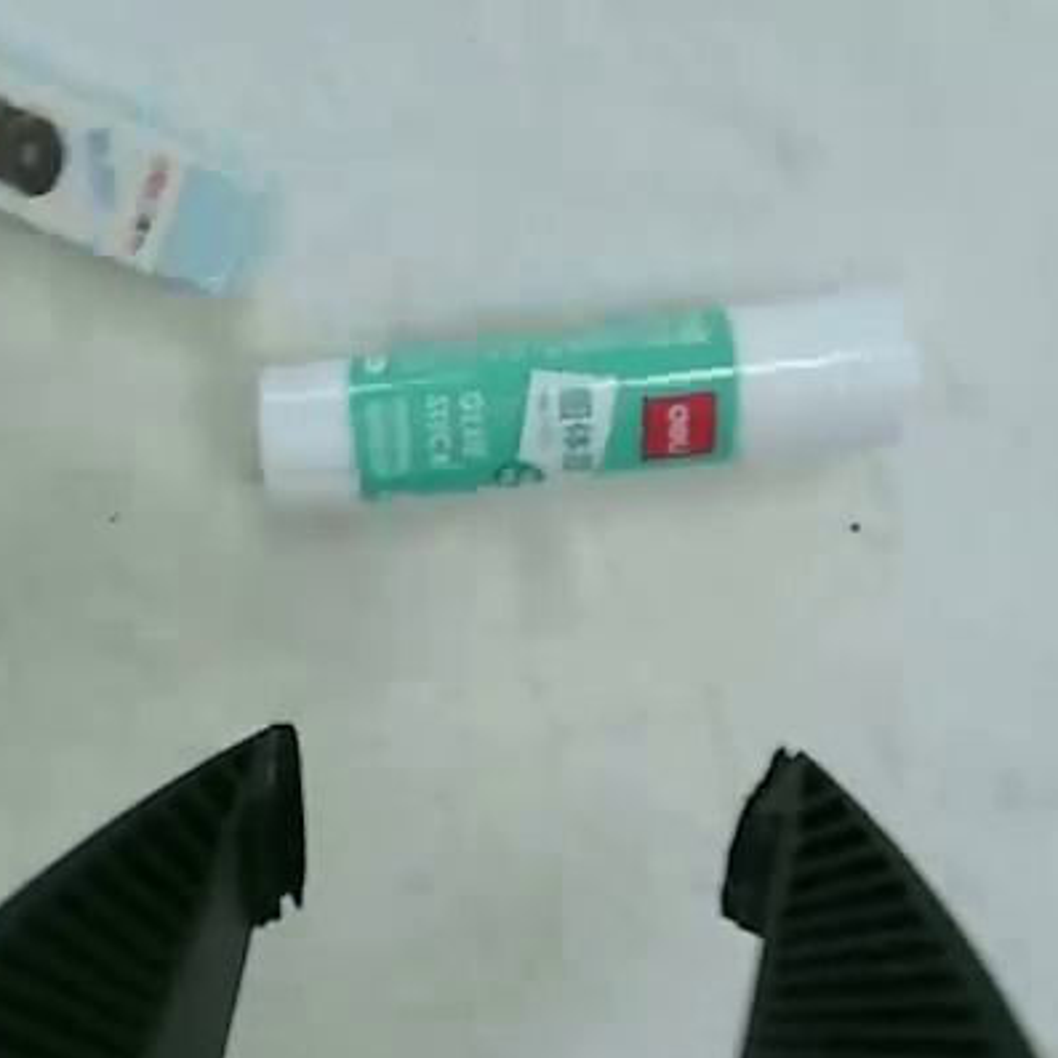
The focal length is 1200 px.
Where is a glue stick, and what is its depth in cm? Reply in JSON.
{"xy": [718, 385], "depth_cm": 16.1}
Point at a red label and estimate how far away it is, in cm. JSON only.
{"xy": [678, 419], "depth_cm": 16.3}
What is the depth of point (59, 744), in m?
0.196
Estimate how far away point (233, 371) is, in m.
0.174
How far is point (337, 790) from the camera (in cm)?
19.5
